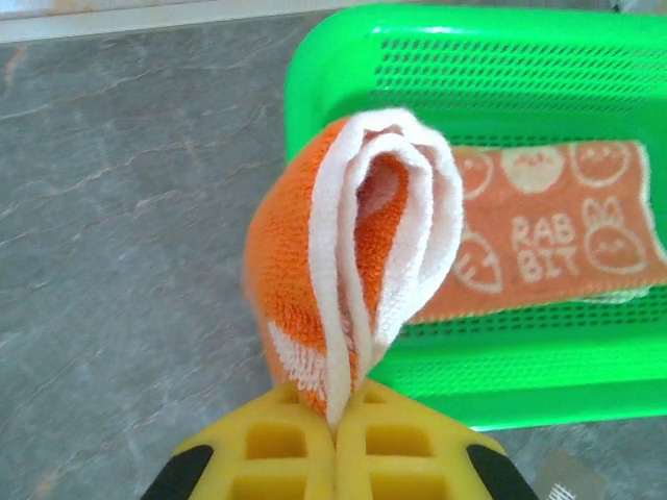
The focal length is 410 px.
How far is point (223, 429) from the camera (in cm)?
6.9
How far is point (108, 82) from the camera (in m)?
0.336
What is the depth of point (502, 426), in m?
0.224
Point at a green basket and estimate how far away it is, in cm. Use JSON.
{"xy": [494, 77], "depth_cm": 31.2}
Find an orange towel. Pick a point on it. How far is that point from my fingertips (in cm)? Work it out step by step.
Where the fingertips would meet: pixel (339, 399), depth ≈ 9.3 cm
Orange towel: pixel (559, 229), depth ≈ 31.1 cm
Ahead = object depth − fingertip depth = 31.1 − 9.3 = 21.8 cm
Right of the fingertips ≈ 17.0 cm
Down from the fingertips ≈ -4.8 cm
Straight-line distance = √(ahead² + right² + down²) = √(21.8² + 17.0² + (-4.8)²) = 28.1 cm
